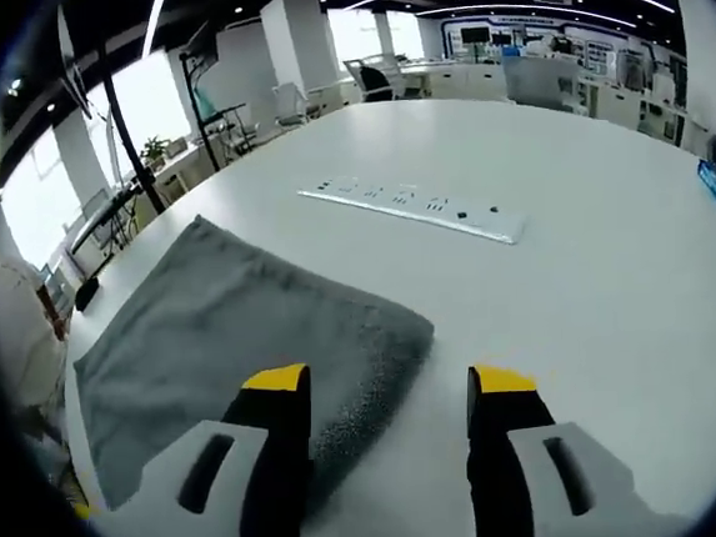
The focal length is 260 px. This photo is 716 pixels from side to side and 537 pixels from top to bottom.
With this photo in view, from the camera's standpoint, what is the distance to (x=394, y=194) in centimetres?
29.4

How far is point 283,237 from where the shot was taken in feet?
0.939

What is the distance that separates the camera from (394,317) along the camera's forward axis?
167 millimetres

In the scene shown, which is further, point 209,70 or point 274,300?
point 209,70

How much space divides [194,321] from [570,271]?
1.090 feet

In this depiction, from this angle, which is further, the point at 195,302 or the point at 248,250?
the point at 248,250

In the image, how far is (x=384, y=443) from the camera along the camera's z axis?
11.8 centimetres

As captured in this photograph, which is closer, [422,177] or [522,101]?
[422,177]

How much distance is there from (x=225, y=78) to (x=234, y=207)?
4.663 metres

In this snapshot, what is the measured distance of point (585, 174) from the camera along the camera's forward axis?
0.236m

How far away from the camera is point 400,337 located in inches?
6.15

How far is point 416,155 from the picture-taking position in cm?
36.5

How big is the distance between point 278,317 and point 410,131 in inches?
17.10

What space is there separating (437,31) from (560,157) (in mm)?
7133

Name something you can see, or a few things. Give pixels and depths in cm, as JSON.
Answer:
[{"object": "white power strip", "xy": [406, 207], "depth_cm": 26.7}, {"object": "towel", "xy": [218, 347], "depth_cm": 19.0}]

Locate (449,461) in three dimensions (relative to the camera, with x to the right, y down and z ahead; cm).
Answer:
(4.3, 9.9, 10.2)

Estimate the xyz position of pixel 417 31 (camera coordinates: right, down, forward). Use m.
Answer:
(1.292, -5.706, 4.348)

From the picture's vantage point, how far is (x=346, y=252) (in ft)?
0.785
